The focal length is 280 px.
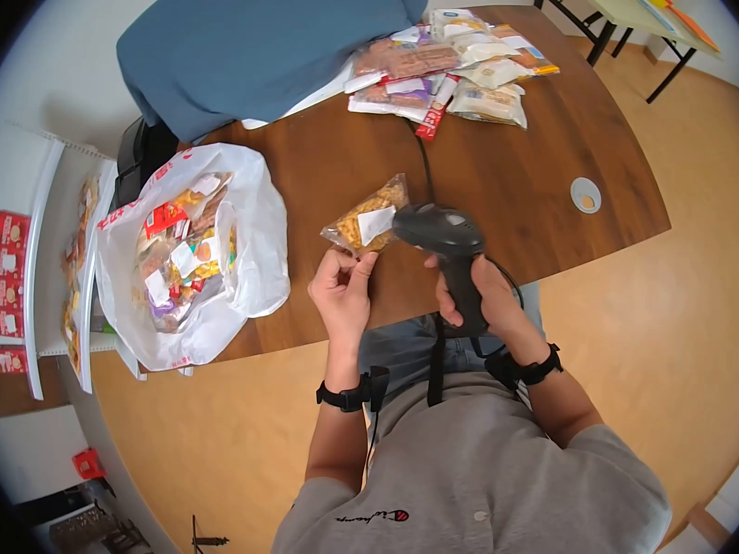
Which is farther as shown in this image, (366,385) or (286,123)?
(286,123)

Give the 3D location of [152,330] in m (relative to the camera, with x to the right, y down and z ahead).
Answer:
(-0.469, 0.116, 0.471)

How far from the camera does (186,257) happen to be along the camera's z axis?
411 millimetres

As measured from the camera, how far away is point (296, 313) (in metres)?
0.423

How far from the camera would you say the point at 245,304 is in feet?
1.153

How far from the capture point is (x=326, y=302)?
335 millimetres

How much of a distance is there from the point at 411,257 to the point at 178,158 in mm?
406

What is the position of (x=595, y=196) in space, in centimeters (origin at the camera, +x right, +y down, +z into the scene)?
(35.1, -12.7, 32.4)

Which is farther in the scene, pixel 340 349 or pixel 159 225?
pixel 159 225

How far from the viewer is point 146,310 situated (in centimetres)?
47.4

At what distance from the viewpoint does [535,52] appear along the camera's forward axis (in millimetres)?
319

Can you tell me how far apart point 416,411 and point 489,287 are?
0.862 ft

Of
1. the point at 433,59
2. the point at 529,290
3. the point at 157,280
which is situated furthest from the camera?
the point at 529,290

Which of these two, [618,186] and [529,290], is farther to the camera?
[529,290]

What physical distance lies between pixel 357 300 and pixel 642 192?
1.641 ft

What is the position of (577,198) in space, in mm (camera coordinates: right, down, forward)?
(315, -120, 333)

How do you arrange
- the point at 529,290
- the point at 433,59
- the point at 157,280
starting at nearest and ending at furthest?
the point at 433,59 < the point at 157,280 < the point at 529,290

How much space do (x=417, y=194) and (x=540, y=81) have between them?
0.330m

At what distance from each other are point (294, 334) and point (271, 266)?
12.5cm

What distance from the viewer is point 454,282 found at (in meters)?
0.314

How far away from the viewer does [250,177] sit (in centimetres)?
39.4

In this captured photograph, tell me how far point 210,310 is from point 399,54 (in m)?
0.497

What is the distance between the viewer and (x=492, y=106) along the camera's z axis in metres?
0.335
